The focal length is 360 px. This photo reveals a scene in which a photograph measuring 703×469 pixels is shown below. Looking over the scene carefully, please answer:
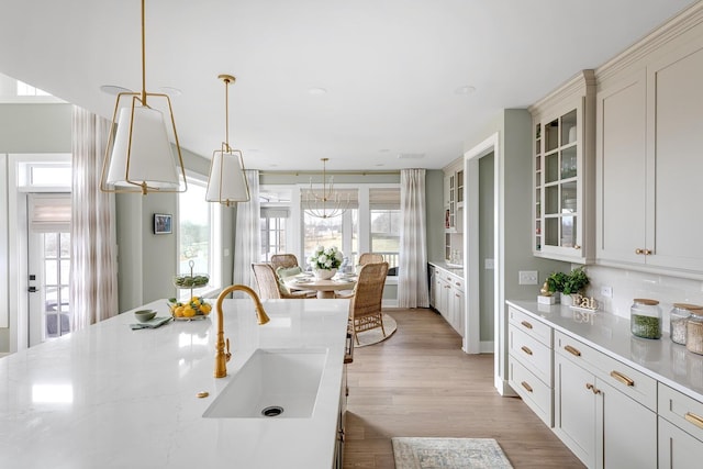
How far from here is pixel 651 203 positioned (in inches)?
78.2

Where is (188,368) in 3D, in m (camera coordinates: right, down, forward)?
(-0.69, 0.57, 1.50)

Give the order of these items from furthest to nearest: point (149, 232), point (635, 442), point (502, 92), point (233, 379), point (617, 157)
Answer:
point (149, 232) → point (502, 92) → point (617, 157) → point (635, 442) → point (233, 379)

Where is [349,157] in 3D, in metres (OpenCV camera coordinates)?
(-0.03, -1.19, 5.51)

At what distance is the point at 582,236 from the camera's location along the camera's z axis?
8.20 ft

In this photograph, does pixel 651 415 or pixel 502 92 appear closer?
pixel 651 415

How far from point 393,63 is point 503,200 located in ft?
5.42

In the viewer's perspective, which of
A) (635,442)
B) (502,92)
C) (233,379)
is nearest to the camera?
(233,379)

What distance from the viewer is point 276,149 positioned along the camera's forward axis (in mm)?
4961

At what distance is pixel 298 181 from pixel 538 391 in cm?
519

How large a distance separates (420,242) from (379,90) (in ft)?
13.2

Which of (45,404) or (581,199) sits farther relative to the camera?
(581,199)

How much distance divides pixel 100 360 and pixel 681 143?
9.81 ft

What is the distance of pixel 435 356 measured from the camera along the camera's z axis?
419cm

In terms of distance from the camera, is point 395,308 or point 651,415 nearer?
point 651,415

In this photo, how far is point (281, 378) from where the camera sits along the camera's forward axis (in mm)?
1745

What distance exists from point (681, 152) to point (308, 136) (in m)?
3.35

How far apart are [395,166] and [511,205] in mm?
3235

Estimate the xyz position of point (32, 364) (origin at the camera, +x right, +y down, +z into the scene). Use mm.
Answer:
(-1394, 566, 1557)

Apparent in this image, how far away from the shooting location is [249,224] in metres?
6.44

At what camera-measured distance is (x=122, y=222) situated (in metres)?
3.89

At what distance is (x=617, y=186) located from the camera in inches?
88.9

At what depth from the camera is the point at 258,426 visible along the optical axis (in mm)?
1061
